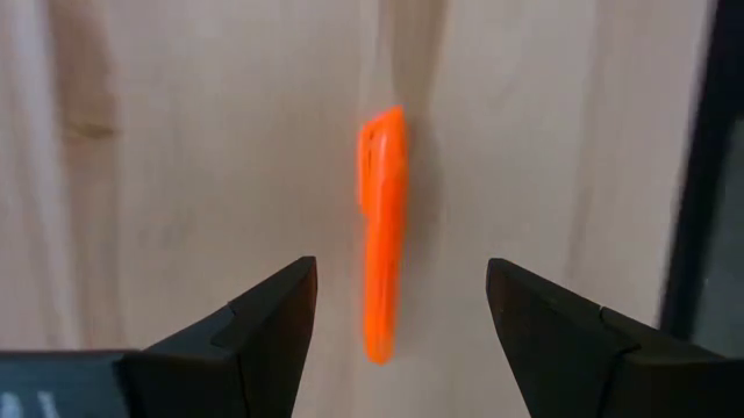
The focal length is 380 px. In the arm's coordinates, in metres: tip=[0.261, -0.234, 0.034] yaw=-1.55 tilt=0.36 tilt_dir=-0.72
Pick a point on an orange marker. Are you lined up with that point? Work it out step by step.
Orange marker: pixel (381, 230)
Going straight down, the gripper lands at: (390, 264)
Gap right in the picture ≈ -0.004 m
Gap up in the picture ≈ 0.012 m
Picture right, in the arm's axes = (cos(yaw), sin(yaw)) = (cos(-1.55), sin(-1.55)) = (0.021, -1.000)
Picture up, in the arm's axes = (-sin(yaw), cos(yaw)) = (1.000, 0.021)
Move = gap right × picture right + gap up × picture up = -0.004 × (0.021, -1.000) + 0.012 × (1.000, 0.021) = (0.012, 0.004) m
Goal = tip + move = (0.261, -0.234) + (0.012, 0.004) = (0.273, -0.230) m
Distance to move = √(0.012² + 0.004²) = 0.013 m
Lined up (within 0.02 m)? 0.013 < 0.02, so yes
